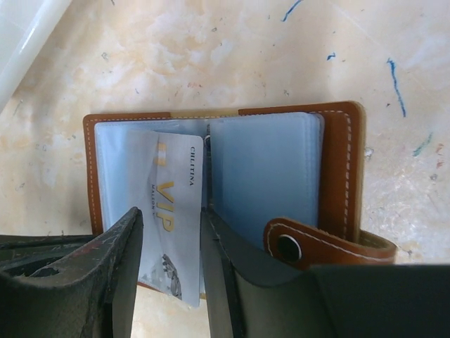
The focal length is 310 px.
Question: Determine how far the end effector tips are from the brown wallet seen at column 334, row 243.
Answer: Roughly 7.8 cm

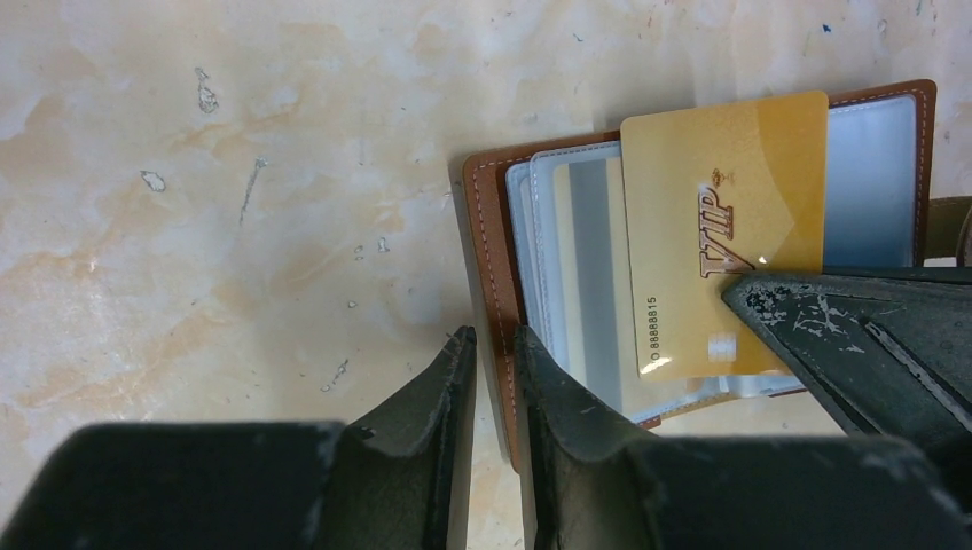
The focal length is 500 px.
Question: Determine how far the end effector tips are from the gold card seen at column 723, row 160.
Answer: Roughly 8.5 cm

